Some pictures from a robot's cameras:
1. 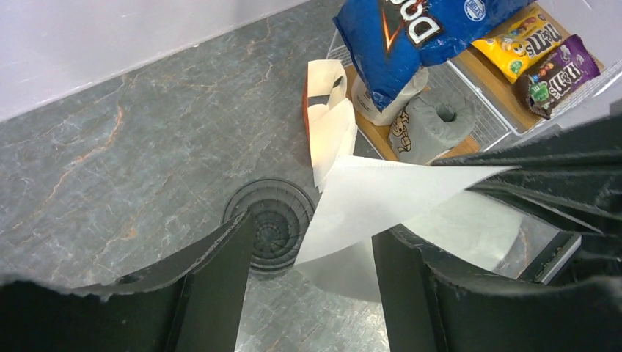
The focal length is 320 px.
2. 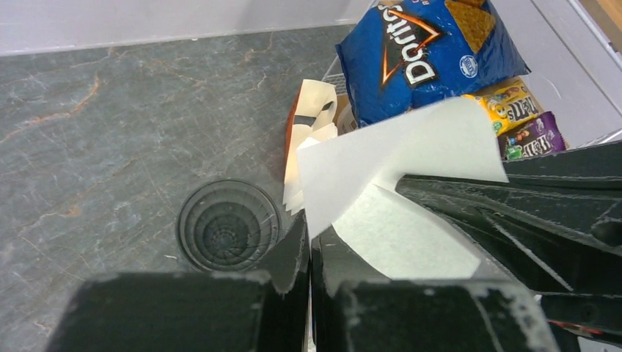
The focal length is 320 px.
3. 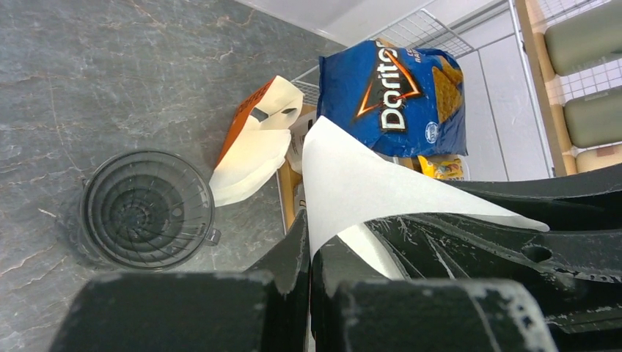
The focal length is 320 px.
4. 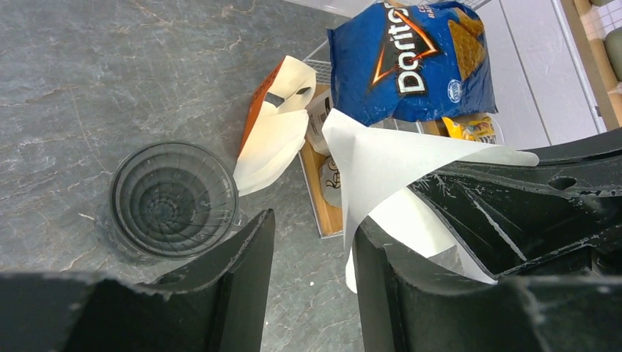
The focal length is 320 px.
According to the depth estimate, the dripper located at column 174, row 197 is 0.32 m from the camera.
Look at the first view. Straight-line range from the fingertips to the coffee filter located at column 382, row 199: 0.04 m.
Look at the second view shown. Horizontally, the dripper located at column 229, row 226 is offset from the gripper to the left.
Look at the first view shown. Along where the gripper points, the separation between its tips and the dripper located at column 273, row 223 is 0.13 m.
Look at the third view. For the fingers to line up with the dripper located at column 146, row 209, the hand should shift 0.17 m to the left.
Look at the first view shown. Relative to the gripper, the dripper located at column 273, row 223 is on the left.
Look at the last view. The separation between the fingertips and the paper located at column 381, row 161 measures 0.05 m.
